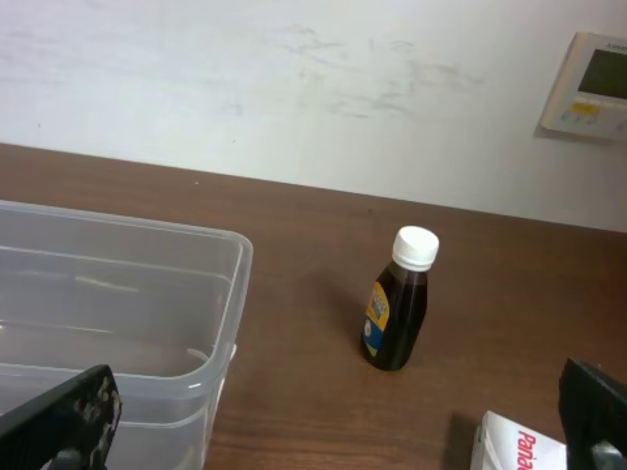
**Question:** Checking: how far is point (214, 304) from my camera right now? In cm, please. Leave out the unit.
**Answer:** 30.5

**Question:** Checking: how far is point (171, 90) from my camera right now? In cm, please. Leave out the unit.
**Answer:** 57.2

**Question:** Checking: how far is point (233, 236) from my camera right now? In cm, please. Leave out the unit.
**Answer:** 27.6

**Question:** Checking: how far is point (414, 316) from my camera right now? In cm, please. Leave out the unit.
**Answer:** 31.2

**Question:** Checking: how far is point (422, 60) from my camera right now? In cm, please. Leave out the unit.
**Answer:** 55.9

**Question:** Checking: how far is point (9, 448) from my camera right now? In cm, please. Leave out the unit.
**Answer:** 6.3

